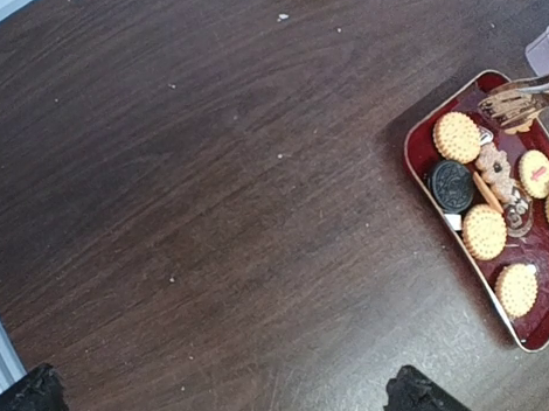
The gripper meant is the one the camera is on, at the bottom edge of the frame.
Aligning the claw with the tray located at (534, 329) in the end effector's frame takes 293 mm right and 146 mm down.
